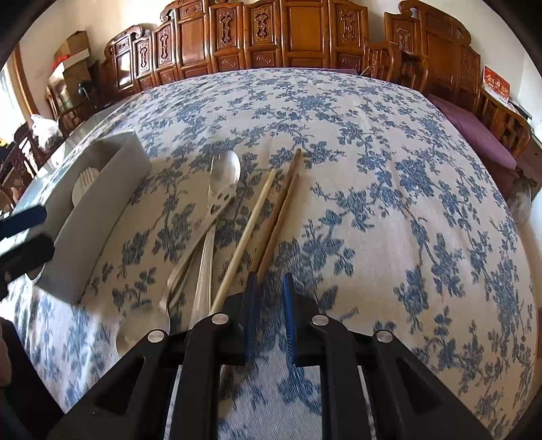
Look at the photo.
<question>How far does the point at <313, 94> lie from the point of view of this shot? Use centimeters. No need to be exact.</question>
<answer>about 33 cm</answer>
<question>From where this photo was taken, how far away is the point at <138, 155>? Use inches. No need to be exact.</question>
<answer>about 8 in</answer>
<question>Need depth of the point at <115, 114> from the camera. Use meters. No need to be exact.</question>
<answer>about 0.46 m</answer>
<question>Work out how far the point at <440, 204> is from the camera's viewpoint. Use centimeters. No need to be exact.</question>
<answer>about 16 cm</answer>
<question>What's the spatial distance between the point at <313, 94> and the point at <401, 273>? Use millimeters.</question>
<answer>about 347 mm</answer>
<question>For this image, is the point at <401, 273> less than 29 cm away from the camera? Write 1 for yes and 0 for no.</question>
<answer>1</answer>
